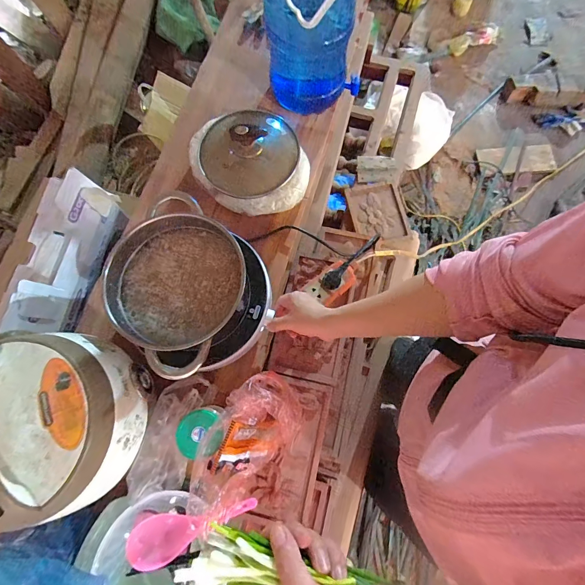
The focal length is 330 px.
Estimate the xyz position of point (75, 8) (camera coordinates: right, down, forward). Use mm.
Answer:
(-1109, -1451, 1692)

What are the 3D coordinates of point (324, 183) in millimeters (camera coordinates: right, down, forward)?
(75, -252, 768)

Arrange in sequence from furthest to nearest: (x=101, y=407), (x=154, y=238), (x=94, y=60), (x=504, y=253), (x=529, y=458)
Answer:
(x=94, y=60) → (x=154, y=238) → (x=101, y=407) → (x=504, y=253) → (x=529, y=458)

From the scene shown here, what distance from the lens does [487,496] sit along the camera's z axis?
8.62 inches

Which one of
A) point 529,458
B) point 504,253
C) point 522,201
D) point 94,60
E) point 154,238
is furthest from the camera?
point 94,60

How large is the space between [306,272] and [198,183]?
297mm

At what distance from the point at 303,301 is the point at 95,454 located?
345mm

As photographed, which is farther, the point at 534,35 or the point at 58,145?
the point at 534,35

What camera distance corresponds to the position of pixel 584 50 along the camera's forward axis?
159.0 centimetres

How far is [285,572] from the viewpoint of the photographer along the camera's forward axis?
26.9 cm

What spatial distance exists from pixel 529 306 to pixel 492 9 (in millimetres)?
2181

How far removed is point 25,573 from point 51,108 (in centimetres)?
182.8

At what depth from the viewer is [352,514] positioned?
1.19 meters

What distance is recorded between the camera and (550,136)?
4.964ft

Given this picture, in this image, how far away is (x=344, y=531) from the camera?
116.9 centimetres

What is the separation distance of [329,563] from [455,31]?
2.19m

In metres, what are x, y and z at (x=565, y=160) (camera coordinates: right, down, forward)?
(1.219, -0.588, 1.483)

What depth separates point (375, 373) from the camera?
745mm

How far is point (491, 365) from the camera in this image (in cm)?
33.2

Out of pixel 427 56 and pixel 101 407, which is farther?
pixel 427 56

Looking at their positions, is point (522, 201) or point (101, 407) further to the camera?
point (522, 201)

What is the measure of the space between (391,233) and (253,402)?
0.53 meters

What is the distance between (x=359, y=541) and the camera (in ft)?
3.84
